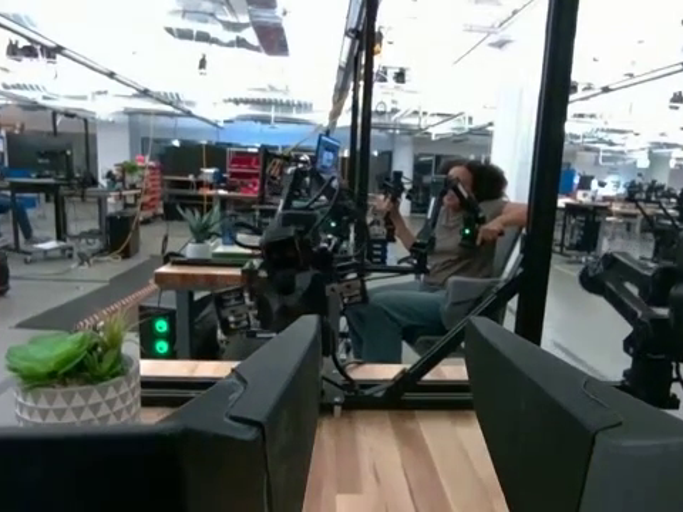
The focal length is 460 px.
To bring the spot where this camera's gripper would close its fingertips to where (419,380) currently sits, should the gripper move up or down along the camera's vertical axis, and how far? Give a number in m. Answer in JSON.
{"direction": "down", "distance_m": 0.183}

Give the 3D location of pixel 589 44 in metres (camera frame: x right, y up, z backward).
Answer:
(2.539, 2.161, -4.570)

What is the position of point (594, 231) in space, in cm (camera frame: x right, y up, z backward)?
(304.4, 30.0, -539.0)

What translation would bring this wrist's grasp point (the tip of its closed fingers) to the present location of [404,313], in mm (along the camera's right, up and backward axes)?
(253, -223, -1822)

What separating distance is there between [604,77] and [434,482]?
549.3 cm

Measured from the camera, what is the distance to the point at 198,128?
5338 millimetres

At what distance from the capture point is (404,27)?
467.1cm

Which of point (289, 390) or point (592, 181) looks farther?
point (592, 181)

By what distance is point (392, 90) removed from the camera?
5.102 metres

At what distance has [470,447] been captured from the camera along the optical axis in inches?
25.02

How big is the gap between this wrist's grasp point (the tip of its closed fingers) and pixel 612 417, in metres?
0.053

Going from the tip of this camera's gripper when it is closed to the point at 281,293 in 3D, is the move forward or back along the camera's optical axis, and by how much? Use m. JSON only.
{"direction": "forward", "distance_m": 0.465}

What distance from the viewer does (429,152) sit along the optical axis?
208.01 inches

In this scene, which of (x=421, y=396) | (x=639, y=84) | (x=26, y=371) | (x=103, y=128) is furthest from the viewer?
(x=103, y=128)

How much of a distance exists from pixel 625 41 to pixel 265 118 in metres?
3.834

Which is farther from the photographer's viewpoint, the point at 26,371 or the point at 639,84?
the point at 639,84

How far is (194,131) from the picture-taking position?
17.554 ft

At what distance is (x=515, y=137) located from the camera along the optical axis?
469.7cm

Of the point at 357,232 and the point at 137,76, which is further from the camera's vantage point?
the point at 137,76

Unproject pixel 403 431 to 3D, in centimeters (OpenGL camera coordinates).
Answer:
(9.1, -25.8, -66.9)

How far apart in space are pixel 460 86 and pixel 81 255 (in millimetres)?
4500

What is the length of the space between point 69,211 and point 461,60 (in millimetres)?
4647

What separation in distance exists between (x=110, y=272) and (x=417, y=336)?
405.2 centimetres

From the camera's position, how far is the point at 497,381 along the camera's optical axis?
8.7cm

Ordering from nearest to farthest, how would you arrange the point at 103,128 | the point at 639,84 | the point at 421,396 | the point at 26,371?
1. the point at 26,371
2. the point at 421,396
3. the point at 639,84
4. the point at 103,128

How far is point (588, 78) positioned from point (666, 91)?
0.855 metres

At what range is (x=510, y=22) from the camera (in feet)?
14.981
